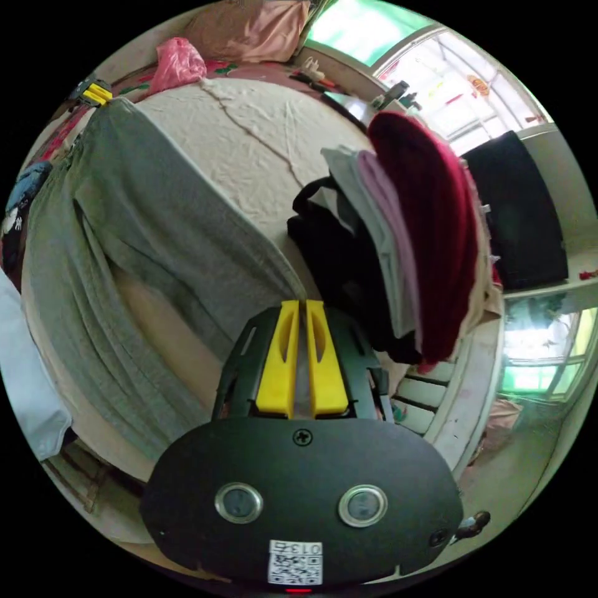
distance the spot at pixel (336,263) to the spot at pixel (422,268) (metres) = 0.142
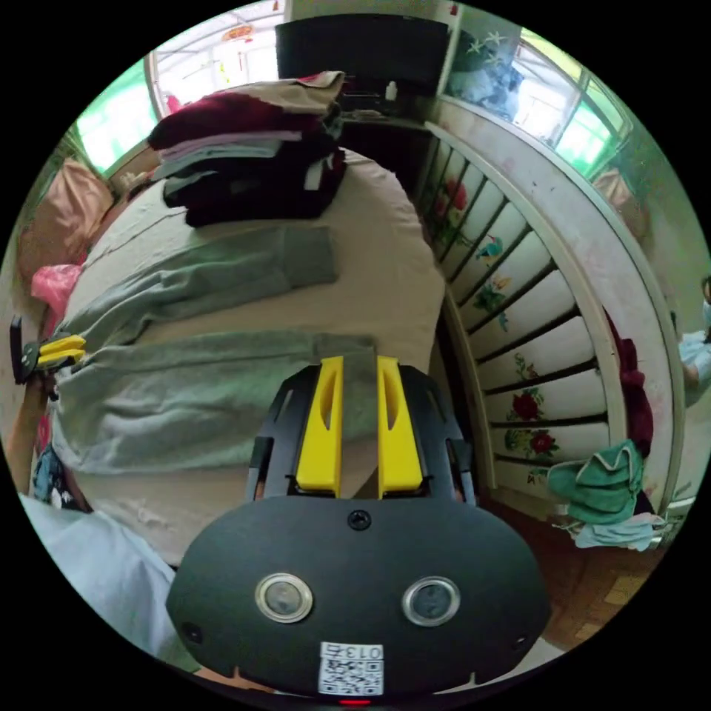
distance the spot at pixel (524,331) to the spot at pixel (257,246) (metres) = 0.772
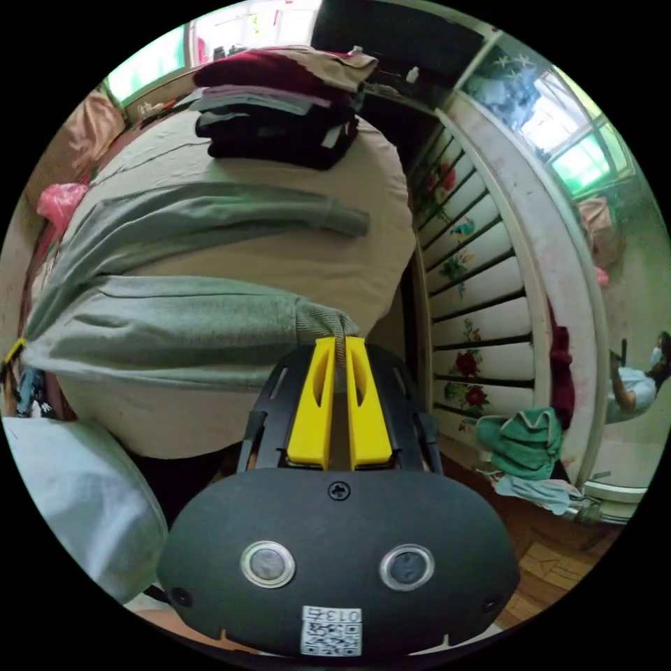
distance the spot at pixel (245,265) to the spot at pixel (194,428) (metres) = 0.309
